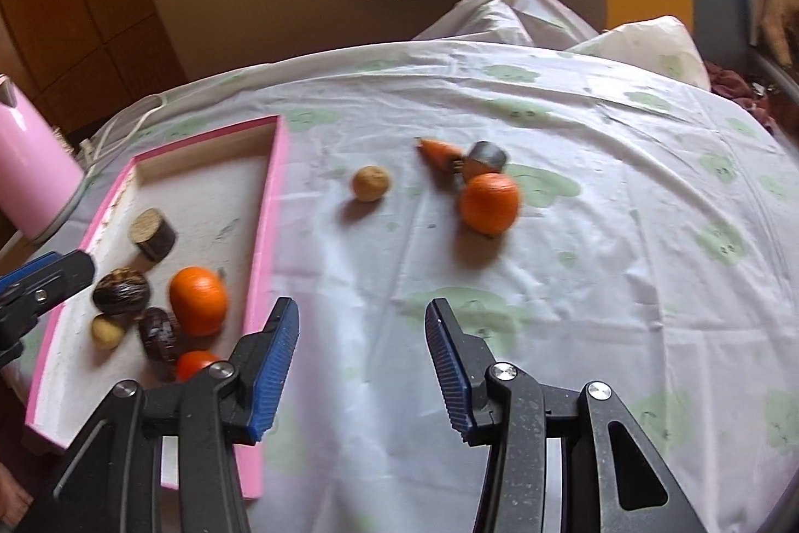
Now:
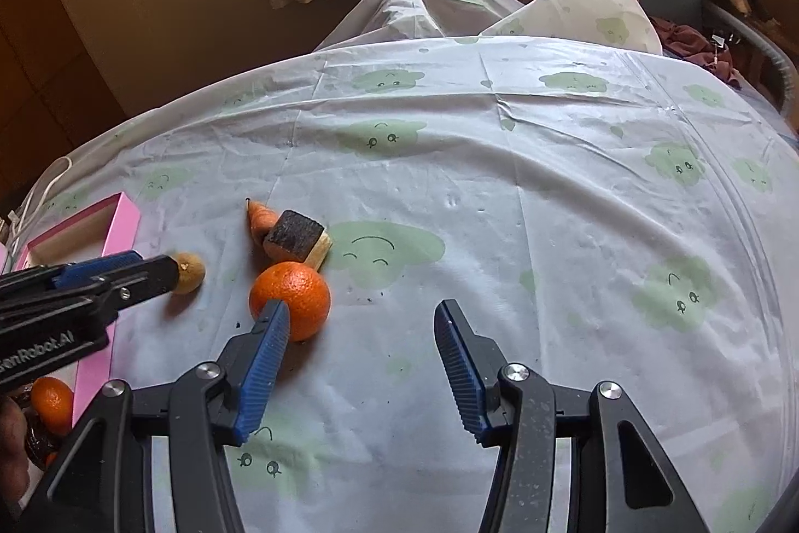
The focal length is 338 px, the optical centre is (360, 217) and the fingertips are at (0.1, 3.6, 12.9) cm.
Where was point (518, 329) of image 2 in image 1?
[634, 242]
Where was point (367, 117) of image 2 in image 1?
[506, 96]
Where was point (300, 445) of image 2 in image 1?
[506, 311]
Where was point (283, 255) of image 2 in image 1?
[486, 169]
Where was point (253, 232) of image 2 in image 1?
[437, 159]
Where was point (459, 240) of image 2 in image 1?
[588, 186]
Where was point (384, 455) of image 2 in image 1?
[569, 315]
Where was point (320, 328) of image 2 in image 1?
[509, 228]
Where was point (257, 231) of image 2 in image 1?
[445, 157]
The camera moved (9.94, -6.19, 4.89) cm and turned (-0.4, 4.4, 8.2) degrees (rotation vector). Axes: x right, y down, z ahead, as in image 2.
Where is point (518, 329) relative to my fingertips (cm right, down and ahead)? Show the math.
In image 1: (634, 242)
Lens distortion: too large to triangulate
Estimated depth ≈ 13.8 cm
Right of the camera ≈ 7.3 cm
Down from the camera ≈ 5.2 cm
Offset = (right, down, depth) - fingertips = (7.3, 5.2, 13.8) - (0.1, 3.6, 12.9) = (7.2, 1.6, 0.9) cm
Is that point where the fingertips would close? no
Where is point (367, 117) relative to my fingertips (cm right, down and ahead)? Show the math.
In image 1: (506, 96)
Lens distortion: too large to triangulate
Estimated depth ≈ 26.6 cm
Right of the camera ≈ 0.6 cm
Down from the camera ≈ -8.1 cm
Offset = (right, down, depth) - fingertips = (0.6, -8.1, 26.6) - (0.1, 3.6, 12.9) = (0.5, -11.7, 13.7) cm
Is that point where the fingertips would close? no
